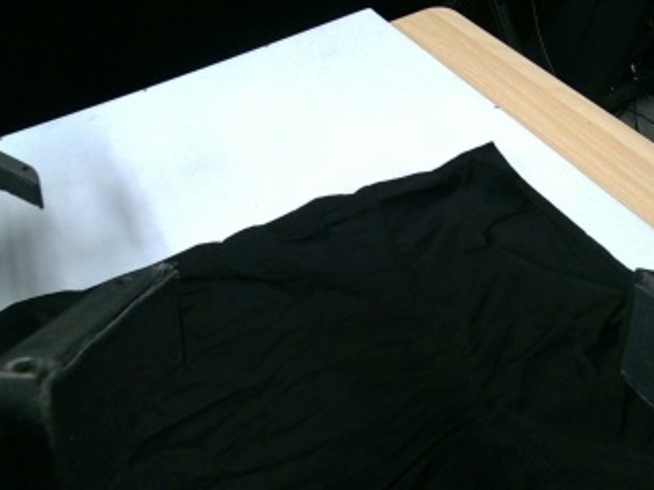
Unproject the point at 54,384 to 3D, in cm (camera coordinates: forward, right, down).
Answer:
(5.5, -3.3, 1.7)

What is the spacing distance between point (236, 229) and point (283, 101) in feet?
0.478

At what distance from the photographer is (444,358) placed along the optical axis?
9.44 inches

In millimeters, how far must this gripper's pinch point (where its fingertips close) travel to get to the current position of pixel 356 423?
144

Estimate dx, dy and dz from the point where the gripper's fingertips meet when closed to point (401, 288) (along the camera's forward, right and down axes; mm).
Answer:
(157, 30, 20)

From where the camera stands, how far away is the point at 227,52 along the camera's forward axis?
495mm

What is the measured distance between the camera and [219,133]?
1.253 feet

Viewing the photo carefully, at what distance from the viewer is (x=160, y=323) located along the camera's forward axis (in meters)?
0.080

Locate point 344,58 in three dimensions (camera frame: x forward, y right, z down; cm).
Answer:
(43.0, 1.7, -18.2)

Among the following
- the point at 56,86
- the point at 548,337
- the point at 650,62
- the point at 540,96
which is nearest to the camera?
the point at 548,337

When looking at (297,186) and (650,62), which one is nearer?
(297,186)

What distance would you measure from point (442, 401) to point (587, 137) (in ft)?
0.909

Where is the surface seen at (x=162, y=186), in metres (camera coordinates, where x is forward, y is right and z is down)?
(0.351, -0.126, -0.045)

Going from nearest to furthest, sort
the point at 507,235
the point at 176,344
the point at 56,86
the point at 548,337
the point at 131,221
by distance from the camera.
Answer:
the point at 176,344, the point at 548,337, the point at 507,235, the point at 131,221, the point at 56,86

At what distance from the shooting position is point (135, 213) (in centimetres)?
33.7

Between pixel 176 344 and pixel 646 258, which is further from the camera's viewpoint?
pixel 646 258

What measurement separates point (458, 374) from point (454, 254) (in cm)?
8.0

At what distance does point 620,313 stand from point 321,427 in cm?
18.2

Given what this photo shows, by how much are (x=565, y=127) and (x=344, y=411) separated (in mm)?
311

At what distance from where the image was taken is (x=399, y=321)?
0.842ft

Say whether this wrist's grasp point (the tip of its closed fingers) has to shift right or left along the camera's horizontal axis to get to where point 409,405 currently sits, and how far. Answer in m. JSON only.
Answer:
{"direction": "right", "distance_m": 0.027}

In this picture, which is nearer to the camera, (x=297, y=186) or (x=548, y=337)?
(x=548, y=337)

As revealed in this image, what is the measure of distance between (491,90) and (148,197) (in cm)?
32.0

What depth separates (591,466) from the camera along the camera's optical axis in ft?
0.642

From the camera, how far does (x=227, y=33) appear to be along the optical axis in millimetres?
488

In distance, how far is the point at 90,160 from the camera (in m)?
0.375

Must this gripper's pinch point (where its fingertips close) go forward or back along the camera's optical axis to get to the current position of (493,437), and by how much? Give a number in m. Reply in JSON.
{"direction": "forward", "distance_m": 0.098}
